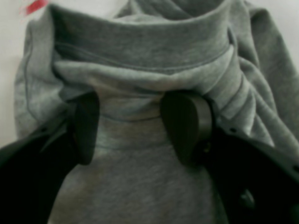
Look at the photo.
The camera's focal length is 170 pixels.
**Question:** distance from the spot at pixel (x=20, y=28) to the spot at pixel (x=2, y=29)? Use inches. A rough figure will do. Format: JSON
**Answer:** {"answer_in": 1}

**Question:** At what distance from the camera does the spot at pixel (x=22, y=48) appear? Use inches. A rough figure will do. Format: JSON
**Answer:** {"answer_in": 6}

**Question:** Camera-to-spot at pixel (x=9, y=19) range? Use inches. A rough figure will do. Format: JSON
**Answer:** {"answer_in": 6}

